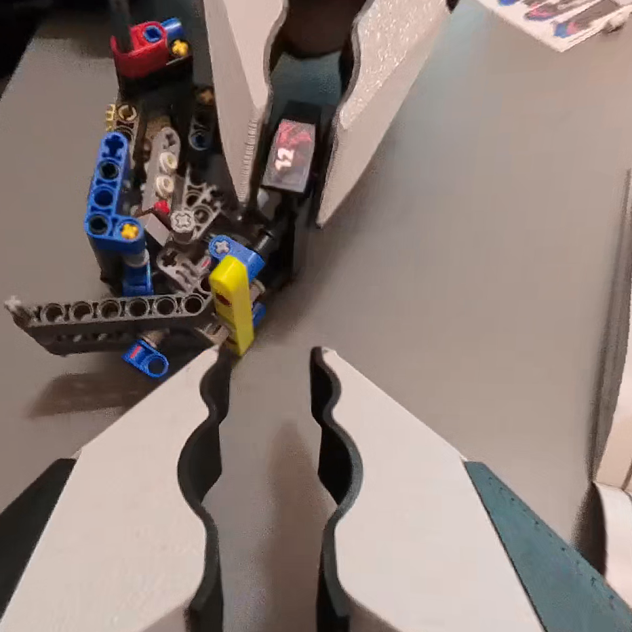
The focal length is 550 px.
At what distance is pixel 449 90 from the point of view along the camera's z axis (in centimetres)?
27.3

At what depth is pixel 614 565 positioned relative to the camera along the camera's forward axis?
13.3cm

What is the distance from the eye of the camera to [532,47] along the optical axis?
28.8cm

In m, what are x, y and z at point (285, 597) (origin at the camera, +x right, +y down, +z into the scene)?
(-0.009, 0.081, 0.143)

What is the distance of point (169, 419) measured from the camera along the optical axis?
9.9cm

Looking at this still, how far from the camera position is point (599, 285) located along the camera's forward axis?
0.205 meters

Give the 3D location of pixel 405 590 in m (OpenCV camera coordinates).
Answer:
(0.011, 0.037, 0.068)

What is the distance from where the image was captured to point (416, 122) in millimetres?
261

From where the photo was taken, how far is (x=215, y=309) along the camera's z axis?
16.3 centimetres

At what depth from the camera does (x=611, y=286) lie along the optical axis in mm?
205

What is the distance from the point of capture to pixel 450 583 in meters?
0.070

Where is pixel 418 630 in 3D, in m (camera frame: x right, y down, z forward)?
(0.012, 0.039, 0.062)
